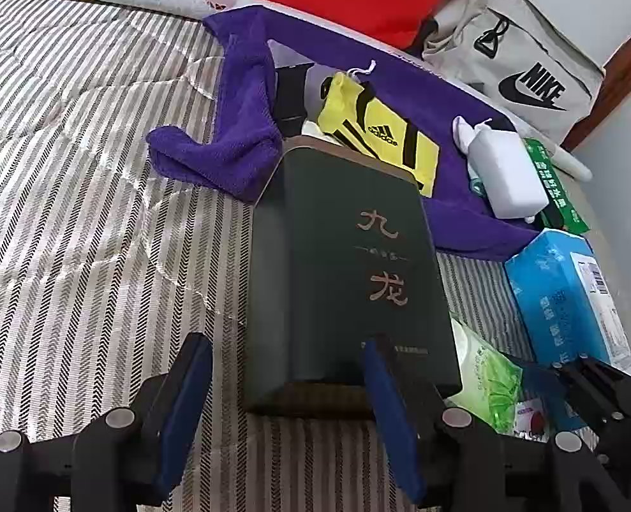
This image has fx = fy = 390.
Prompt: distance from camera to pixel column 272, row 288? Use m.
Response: Roughly 0.157 m

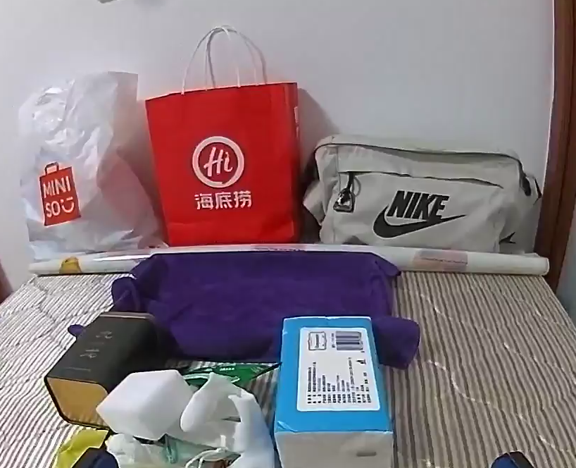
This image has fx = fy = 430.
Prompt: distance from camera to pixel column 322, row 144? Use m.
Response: Roughly 0.694 m

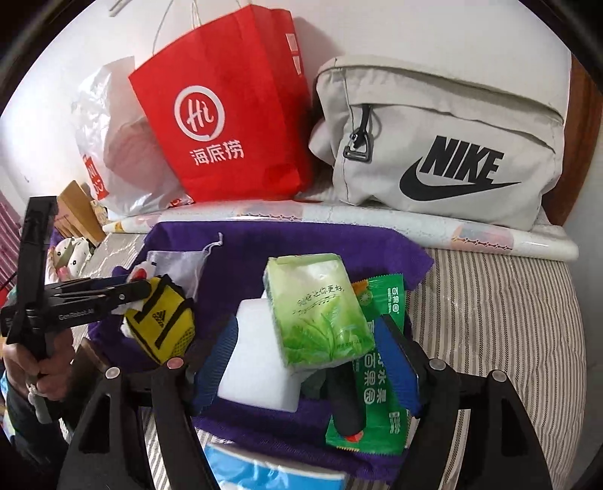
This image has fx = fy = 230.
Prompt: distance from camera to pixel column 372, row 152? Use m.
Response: Roughly 0.219 m

